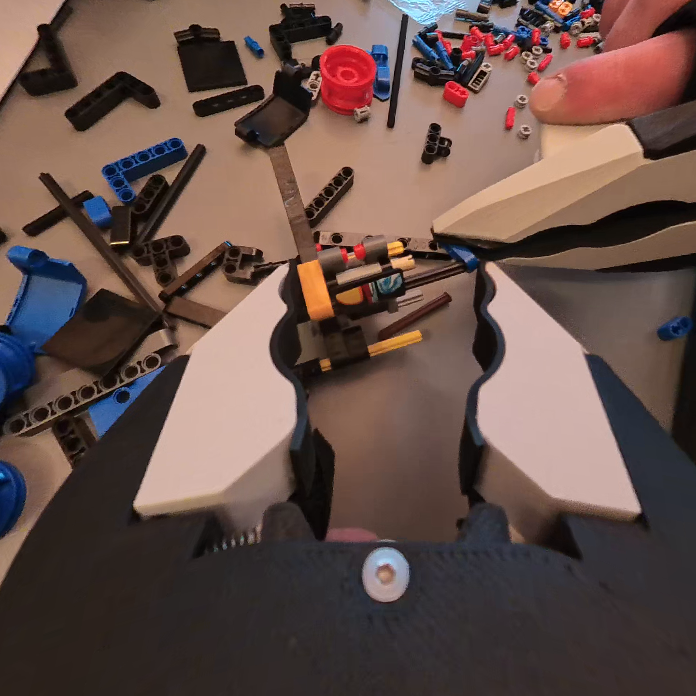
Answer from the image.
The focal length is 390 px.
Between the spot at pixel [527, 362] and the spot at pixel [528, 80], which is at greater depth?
The spot at pixel [528, 80].
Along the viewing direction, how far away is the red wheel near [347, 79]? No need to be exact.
Approx. 20 centimetres.
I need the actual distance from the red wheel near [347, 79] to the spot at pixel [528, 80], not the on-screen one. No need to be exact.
Approx. 12 centimetres.
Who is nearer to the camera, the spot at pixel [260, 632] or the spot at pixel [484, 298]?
The spot at pixel [260, 632].
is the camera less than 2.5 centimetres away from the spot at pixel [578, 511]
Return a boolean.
False
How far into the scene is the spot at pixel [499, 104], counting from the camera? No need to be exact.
Approx. 22 centimetres.
